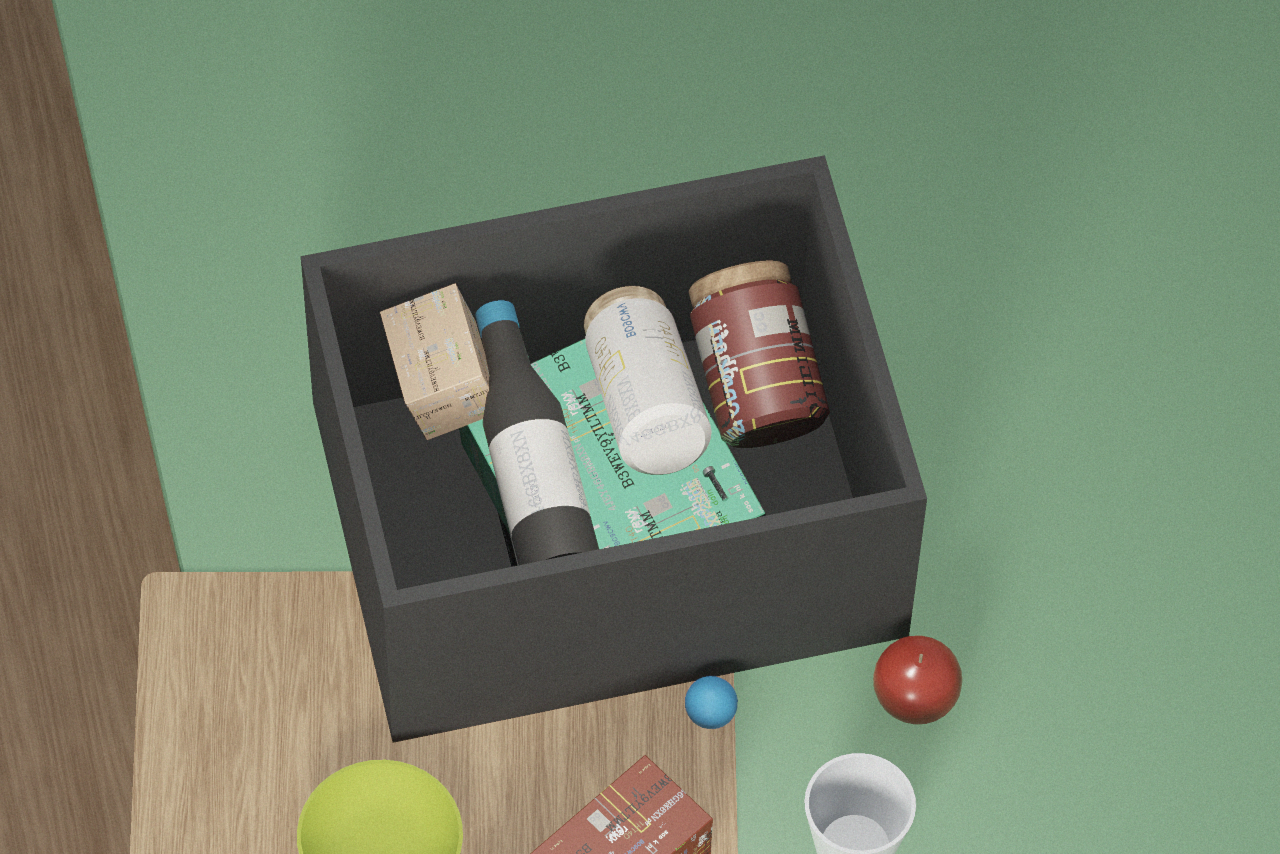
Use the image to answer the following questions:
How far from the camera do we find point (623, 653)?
12.392ft

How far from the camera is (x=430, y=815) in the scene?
377.8 centimetres

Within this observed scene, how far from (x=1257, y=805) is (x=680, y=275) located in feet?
1.946

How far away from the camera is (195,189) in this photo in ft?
13.304

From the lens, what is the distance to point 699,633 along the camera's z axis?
377.8 cm

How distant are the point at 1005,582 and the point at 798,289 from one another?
0.282m

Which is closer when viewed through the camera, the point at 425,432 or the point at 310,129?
the point at 425,432

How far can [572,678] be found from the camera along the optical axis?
3793 millimetres

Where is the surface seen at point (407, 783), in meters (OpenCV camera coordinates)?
(-0.173, 0.265, 3.784)

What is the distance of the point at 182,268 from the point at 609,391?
458 mm

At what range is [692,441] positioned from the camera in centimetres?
370.5

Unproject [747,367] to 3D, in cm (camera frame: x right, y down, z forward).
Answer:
(7.9, -4.4, 376.0)

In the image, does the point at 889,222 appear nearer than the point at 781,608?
No

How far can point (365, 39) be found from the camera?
412.7 centimetres

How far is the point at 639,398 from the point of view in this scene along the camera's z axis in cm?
369.4

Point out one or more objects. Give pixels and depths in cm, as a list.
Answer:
- jar (757,355): 376.0 cm
- bolt (715,482): 377.4 cm

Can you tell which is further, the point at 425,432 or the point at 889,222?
the point at 889,222

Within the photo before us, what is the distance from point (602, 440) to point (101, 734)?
2.960 feet
